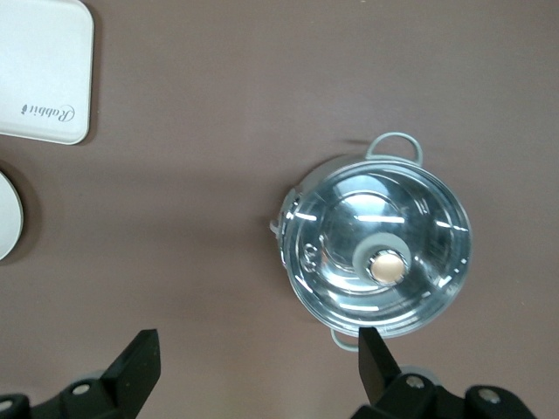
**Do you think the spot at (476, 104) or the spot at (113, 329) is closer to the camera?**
the spot at (476, 104)

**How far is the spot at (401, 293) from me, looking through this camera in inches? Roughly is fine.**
20 inches

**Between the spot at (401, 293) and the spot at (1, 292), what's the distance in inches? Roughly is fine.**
28 inches

